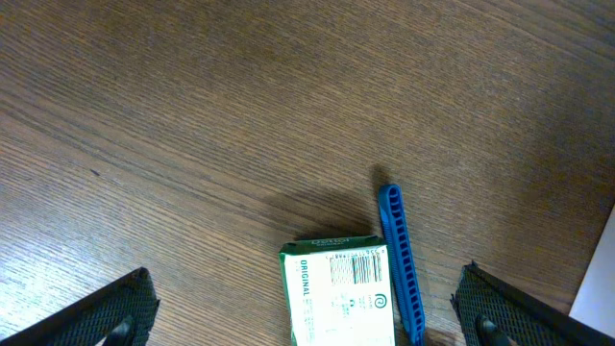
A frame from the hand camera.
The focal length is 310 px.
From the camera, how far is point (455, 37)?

Approx. 18 centimeters.

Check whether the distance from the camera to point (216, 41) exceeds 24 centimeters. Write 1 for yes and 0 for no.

0

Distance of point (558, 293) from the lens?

Approx. 18 centimeters.

